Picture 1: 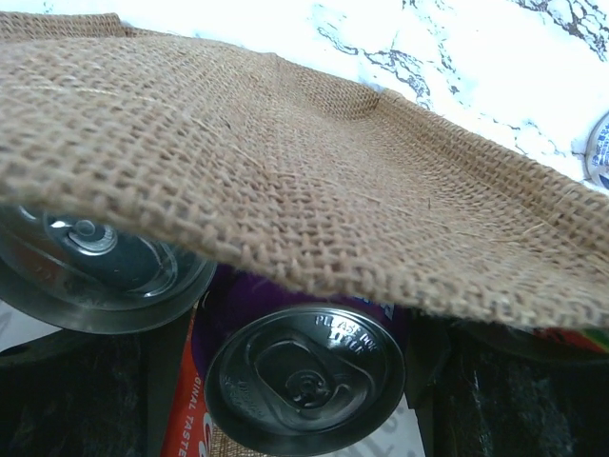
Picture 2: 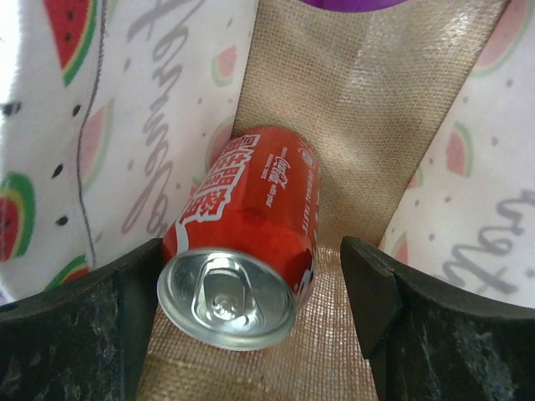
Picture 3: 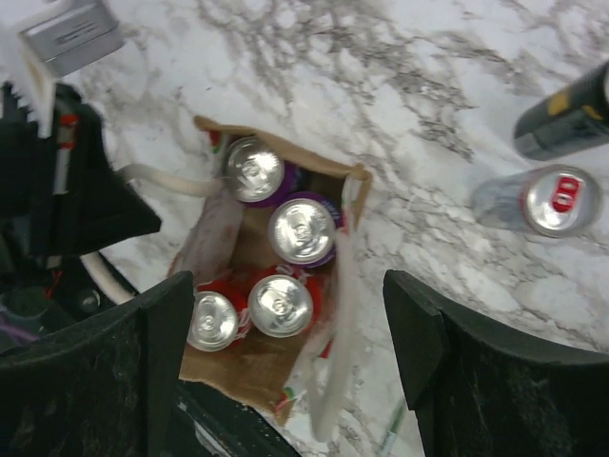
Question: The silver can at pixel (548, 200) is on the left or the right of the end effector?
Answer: right

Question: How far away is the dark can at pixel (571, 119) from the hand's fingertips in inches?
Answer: 10.6 inches

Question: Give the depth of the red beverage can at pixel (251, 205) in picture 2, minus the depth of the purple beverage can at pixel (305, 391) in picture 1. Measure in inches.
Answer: 1.2 inches

